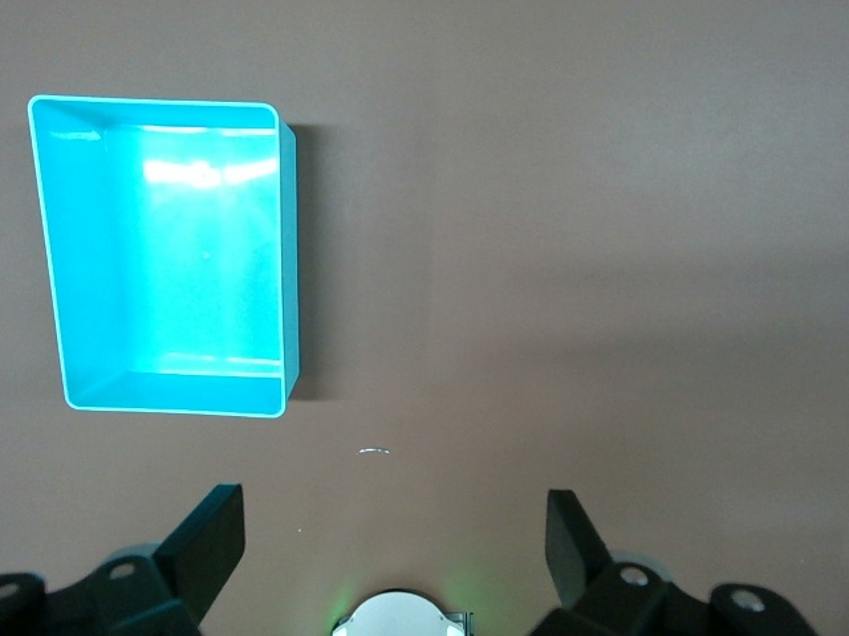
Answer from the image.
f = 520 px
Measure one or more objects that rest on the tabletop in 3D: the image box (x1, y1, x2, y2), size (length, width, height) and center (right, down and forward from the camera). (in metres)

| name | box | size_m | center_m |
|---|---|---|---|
| blue plastic bin | [29, 95, 298, 417] | [0.327, 0.247, 0.095] | [-0.264, -0.062, 0.575] |

